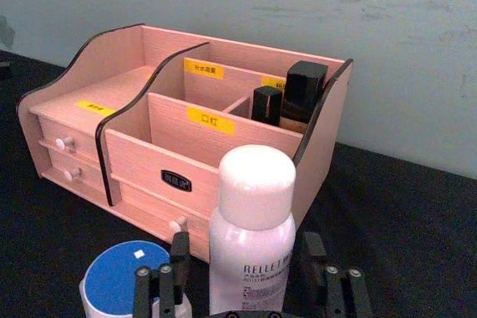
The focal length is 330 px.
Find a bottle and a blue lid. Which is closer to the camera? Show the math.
Bottle: at (252, 231), depth ~ 14.9 cm
Blue lid: at (109, 278), depth ~ 19.8 cm
Comparison: 14.9 < 19.8
Answer: bottle
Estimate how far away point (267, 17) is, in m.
0.44
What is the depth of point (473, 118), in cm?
37.7
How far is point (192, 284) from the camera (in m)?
0.26
